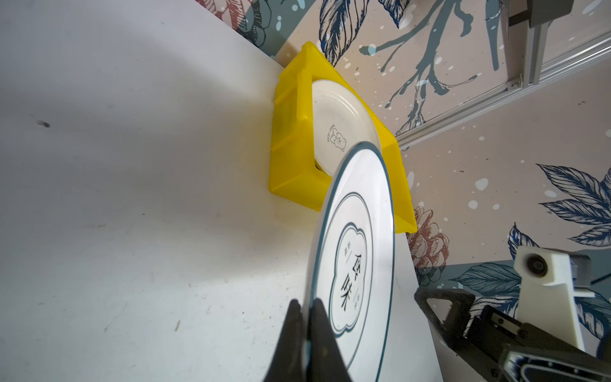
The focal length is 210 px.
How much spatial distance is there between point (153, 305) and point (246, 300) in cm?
9.3

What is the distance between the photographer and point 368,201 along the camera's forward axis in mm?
179

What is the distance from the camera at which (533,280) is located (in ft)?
0.714

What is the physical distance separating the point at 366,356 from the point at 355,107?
1.265 feet

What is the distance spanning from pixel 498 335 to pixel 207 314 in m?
0.313

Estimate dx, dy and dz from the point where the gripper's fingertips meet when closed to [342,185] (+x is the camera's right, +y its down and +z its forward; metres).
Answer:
(0.024, -0.052, 0.036)

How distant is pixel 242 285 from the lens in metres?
0.252

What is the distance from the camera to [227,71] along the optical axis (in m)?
0.337

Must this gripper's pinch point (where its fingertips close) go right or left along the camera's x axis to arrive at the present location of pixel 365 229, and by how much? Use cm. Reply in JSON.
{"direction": "right", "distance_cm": 5.2}

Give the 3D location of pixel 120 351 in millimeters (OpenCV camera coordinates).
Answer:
(-142, 120, 166)

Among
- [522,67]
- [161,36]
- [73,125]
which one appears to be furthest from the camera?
[522,67]

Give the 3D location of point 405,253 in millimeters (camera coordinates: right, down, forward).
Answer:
(306, 191, 651)

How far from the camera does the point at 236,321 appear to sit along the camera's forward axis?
9.26 inches

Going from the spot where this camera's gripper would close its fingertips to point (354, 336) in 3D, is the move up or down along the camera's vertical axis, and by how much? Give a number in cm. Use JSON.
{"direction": "down", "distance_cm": 5.6}

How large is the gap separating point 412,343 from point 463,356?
33.0 cm

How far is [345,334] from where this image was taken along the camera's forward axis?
0.151 meters

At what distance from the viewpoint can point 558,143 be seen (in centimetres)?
54.0

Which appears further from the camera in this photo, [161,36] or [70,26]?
[161,36]

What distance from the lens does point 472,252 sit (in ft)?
2.056

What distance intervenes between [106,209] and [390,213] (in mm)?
258

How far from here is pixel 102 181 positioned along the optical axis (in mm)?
188

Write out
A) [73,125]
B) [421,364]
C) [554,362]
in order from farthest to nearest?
[421,364] > [73,125] > [554,362]

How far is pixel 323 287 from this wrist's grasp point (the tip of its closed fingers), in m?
0.029

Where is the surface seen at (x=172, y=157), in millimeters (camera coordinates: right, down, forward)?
(-145, -29, 236)

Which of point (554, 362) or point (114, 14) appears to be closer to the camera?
point (554, 362)

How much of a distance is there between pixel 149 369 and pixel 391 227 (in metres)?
0.241
